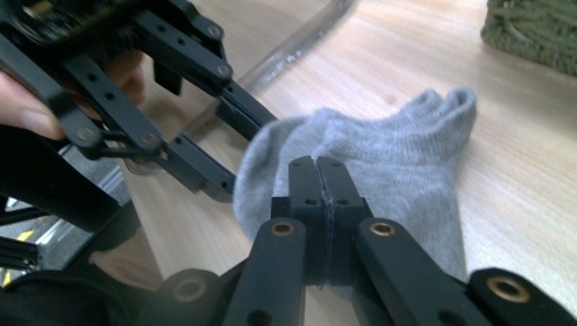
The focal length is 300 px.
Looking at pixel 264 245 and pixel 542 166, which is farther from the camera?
pixel 542 166

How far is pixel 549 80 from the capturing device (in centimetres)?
12.6

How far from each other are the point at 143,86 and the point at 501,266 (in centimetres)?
20.0

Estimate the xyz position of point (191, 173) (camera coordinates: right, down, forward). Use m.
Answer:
(-0.042, 0.005, 0.128)

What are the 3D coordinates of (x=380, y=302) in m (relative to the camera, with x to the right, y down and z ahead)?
(0.020, 0.031, 0.065)

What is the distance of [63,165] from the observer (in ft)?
1.271

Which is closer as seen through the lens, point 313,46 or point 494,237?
point 494,237

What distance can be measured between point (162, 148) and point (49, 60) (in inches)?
2.21

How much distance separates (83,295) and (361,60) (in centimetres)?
27.9

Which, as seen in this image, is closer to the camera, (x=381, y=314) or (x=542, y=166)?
(x=381, y=314)

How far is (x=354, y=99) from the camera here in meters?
0.162

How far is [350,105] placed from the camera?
161 millimetres

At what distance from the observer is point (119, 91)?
121 mm

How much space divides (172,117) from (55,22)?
0.329 feet

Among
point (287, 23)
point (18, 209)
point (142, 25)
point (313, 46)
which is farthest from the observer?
point (18, 209)

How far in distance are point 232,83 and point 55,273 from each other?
252 millimetres

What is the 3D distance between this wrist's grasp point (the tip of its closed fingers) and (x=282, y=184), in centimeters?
1.2

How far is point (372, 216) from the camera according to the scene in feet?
0.262

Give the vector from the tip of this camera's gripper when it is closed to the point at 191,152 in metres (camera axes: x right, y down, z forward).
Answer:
(-0.050, -0.010, 0.014)

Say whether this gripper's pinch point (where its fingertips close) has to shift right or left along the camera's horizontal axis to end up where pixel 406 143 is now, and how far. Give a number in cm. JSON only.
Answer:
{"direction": "right", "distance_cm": 3.3}

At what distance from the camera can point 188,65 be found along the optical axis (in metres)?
0.144

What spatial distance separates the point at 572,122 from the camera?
0.379ft

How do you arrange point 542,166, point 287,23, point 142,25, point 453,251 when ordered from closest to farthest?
point 453,251
point 542,166
point 142,25
point 287,23

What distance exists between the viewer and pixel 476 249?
0.105m

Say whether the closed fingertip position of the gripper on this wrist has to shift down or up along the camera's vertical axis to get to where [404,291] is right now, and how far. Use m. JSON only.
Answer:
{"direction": "down", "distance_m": 0.017}

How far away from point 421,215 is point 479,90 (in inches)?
3.24

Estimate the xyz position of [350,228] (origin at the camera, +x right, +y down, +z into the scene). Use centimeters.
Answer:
(1.6, 1.8, 7.8)
